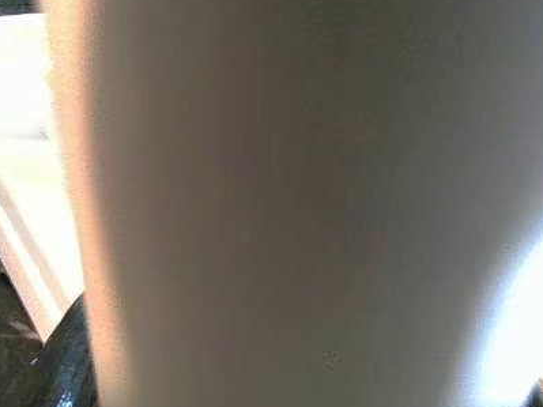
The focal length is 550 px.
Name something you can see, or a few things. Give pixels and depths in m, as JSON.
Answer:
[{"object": "leg", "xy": [309, 192], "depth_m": 0.047}]

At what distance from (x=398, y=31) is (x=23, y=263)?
0.609 feet

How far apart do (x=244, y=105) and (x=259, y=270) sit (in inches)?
0.58

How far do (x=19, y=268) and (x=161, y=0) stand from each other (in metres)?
0.179

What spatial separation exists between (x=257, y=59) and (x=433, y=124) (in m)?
0.015

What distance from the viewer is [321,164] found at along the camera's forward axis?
0.150 feet

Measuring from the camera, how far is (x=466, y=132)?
0.046m

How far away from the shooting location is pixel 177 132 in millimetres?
46

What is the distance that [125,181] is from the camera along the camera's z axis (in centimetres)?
5.0

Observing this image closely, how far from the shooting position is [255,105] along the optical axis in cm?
4.4

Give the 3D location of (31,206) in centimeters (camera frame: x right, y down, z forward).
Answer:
(-10.2, 0.1, 22.5)

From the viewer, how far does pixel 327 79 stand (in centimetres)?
4.4

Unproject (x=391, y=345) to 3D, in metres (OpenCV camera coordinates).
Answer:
(0.011, 0.013, 0.053)

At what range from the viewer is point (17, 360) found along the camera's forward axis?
18.0 centimetres

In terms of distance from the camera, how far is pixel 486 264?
2.04 inches
